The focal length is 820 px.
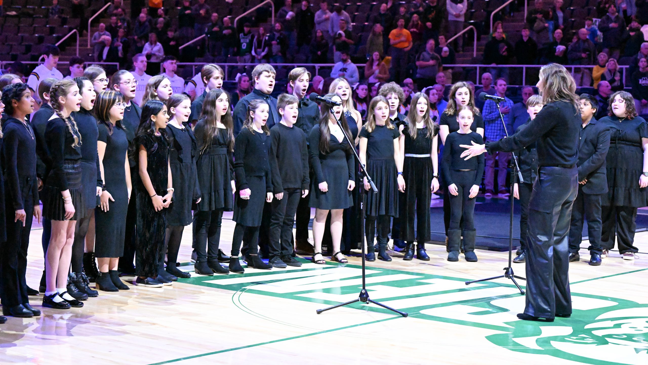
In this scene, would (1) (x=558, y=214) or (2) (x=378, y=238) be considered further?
(2) (x=378, y=238)

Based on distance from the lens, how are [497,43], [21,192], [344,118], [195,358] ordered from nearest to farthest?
[195,358], [21,192], [344,118], [497,43]

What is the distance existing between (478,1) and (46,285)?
11502 mm

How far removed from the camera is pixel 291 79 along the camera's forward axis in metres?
7.36

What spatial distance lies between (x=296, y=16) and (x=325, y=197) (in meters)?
8.85

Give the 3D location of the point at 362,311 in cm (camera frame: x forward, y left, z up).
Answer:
(535, -25, -84)

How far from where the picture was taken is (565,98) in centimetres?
518

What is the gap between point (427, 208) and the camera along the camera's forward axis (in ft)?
25.0

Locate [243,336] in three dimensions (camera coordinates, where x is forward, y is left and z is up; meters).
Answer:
(4.59, 0.45, -0.86)

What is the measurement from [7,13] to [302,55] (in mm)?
8570

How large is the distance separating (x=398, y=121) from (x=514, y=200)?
3540mm

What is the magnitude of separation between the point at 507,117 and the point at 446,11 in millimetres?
3638

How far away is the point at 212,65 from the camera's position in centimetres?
707

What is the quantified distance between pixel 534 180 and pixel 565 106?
1615mm

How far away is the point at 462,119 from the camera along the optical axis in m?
7.43

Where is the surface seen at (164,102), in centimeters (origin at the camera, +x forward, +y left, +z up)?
(643, 125, 63)

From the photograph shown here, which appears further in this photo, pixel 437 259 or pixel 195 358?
pixel 437 259

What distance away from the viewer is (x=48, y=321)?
193 inches

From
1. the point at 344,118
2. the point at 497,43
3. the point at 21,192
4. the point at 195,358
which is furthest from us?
the point at 497,43

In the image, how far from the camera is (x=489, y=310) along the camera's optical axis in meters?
5.41

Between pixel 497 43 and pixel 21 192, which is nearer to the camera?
pixel 21 192

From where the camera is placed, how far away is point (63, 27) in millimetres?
18938

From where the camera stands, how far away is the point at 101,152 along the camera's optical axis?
18.7 ft
